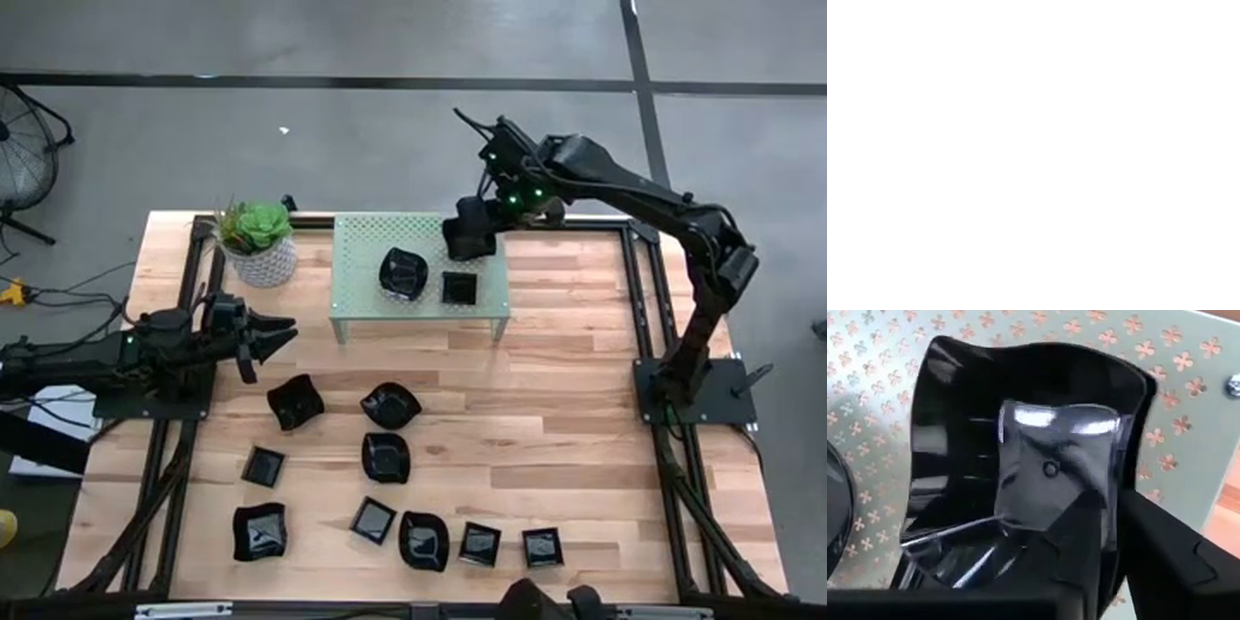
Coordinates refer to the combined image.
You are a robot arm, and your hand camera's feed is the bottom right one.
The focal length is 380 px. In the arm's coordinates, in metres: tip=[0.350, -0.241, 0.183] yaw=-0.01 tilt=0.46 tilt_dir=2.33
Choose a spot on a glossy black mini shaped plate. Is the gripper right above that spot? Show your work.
Glossy black mini shaped plate: at (1024, 463)
Spot straight below the gripper: (1140, 479)
Error right in the picture ≈ -0.030 m
Error up in the picture ≈ 0.010 m
Picture right, in the arm's axes = (cos(yaw), sin(yaw)) = (cos(-0.01), sin(-0.01)) = (1.000, -0.010)
Picture up, in the arm's axes = (-sin(yaw), cos(yaw)) = (0.010, 1.000)
Move = error right × picture right + error up × picture up = -0.030 × (1.000, -0.010) + 0.010 × (0.010, 1.000) = (-0.030, 0.010) m
Goal = tip + move = (0.350, -0.241) + (-0.030, 0.010) = (0.320, -0.231) m
Length of the move = √((-0.030)² + 0.010²) = 0.032 m
Lined up (within 0.02 m)? 0.032 ≥ 0.02, so no
